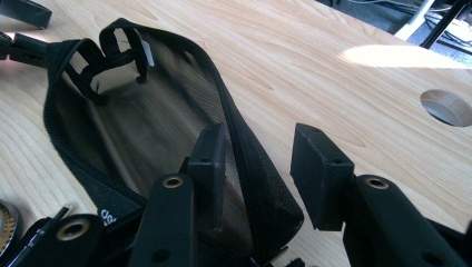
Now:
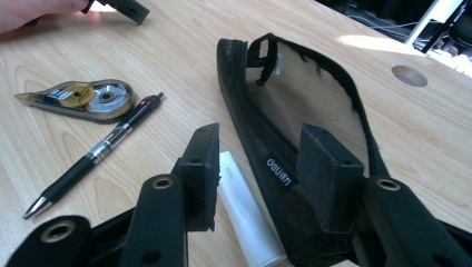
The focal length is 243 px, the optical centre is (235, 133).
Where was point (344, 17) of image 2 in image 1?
[347, 17]
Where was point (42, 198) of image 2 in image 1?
out of view
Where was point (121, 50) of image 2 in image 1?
[23, 120]
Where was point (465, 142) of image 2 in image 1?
out of view
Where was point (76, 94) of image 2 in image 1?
out of view
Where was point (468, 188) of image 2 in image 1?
out of view
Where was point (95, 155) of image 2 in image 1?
out of view
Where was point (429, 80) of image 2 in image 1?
out of view
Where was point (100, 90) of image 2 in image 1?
out of view
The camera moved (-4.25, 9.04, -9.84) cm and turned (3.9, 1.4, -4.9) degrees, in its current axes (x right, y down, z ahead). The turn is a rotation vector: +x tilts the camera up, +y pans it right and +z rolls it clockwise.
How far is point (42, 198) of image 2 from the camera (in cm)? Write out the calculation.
Same point in image 1: out of view, so can't triangulate
Estimated depth ≈ 16.9 cm
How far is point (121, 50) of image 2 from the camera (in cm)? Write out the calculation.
Same point in image 1: (23, 120)
Lens distortion: small
Corrected for the turn = (23, 120) rotated by (-3.9, -1.4, 4.9) degrees = (14, 118)
Parallax in x = 14 − 121 = -107 px
Pixels from centre = 14 − 235 = -221 px
Depth = (focal length × move right − pixels from centre × move ahead) ÷ parallax = (243 × (-4.25) − (-221) × (-9.84)) ÷ (-107) = (-1032.75 − 2174.64) ÷ (-107) = -3207.39 ÷ (-107) = 30.0 cm
